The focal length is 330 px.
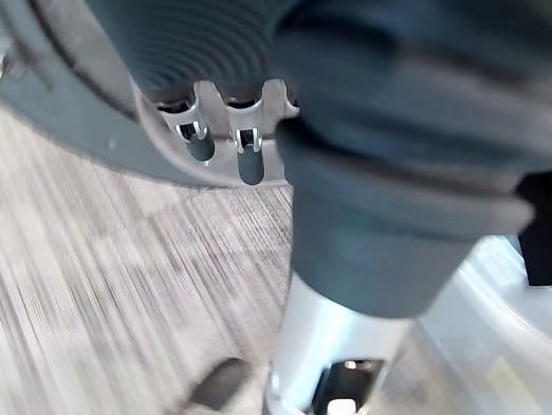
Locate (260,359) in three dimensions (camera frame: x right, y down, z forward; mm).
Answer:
(-26, 263, 553)

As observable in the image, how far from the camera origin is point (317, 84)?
0.176ft

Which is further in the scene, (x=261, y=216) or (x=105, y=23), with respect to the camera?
(x=261, y=216)

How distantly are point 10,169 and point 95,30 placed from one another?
0.536 m

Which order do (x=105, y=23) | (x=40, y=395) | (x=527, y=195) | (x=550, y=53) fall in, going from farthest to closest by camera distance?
(x=40, y=395) > (x=527, y=195) > (x=105, y=23) > (x=550, y=53)

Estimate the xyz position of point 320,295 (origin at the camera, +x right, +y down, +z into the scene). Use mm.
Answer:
(10, 19, 70)

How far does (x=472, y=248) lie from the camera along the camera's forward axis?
0.061m

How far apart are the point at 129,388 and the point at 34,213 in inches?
13.64

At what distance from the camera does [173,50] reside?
74 mm

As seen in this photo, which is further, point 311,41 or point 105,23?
point 105,23

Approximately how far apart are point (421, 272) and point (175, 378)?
0.567 meters

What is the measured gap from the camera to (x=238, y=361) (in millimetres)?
541

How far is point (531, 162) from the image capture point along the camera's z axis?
55 millimetres

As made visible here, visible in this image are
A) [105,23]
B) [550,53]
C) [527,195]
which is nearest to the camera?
[550,53]

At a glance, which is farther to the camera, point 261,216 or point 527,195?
point 261,216

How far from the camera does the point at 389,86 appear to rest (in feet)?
0.156

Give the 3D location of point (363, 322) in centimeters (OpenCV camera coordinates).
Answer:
(1.9, 2.5, 6.9)

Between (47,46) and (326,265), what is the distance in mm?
261

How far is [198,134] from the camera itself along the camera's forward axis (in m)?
0.174

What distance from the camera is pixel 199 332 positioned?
0.555m

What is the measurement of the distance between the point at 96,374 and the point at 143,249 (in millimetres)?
212

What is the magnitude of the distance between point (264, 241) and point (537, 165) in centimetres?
59.0

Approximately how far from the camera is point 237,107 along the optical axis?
14.9 cm
